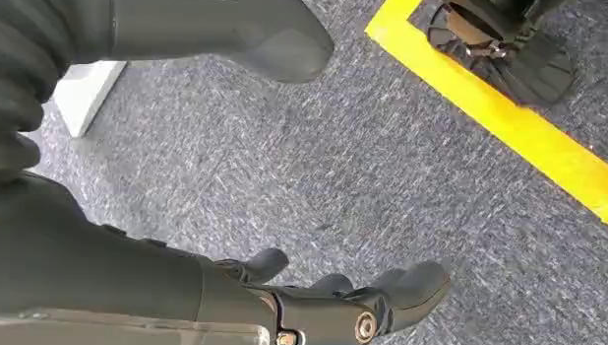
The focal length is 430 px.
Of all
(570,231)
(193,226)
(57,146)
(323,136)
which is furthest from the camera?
(57,146)

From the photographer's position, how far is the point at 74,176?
4.490 feet

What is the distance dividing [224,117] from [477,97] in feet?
1.849

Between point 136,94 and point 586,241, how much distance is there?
110.5cm

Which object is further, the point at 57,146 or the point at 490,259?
the point at 57,146

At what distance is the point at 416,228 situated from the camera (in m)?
0.713

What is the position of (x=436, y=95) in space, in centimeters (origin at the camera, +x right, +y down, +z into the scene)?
(22.4, -13.0, 70.2)

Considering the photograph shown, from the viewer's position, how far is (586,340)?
56.1 centimetres

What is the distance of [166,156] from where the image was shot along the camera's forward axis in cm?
110.6

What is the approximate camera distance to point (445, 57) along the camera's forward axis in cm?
69.7

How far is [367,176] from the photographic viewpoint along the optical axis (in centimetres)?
77.2

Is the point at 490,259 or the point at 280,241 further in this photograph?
the point at 280,241

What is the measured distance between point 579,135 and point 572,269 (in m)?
0.190

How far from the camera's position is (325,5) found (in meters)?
0.847

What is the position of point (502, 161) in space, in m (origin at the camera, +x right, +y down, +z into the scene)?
(0.306, -0.017, 0.636)

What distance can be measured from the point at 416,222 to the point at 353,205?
12.5cm

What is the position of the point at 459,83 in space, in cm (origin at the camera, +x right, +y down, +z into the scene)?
(25.6, -14.6, 68.0)

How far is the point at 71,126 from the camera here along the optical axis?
4.449ft

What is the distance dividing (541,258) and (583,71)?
0.276 meters

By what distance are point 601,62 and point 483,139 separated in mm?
191

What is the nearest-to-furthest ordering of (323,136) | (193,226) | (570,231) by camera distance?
1. (570,231)
2. (323,136)
3. (193,226)

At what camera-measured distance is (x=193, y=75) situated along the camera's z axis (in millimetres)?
1063

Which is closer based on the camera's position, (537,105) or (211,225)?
(537,105)
